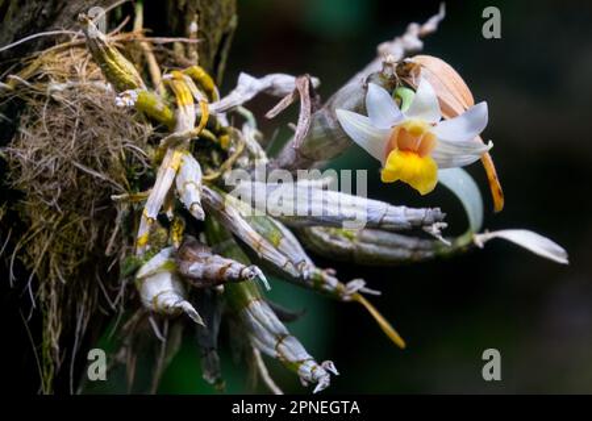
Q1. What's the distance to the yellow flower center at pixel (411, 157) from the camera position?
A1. approx. 35.4 centimeters

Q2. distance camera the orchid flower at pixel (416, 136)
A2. approx. 35.5 centimeters

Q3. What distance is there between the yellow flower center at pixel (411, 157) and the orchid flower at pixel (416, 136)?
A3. approx. 0.6 centimeters

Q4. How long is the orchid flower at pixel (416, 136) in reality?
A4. approx. 4.0 centimeters

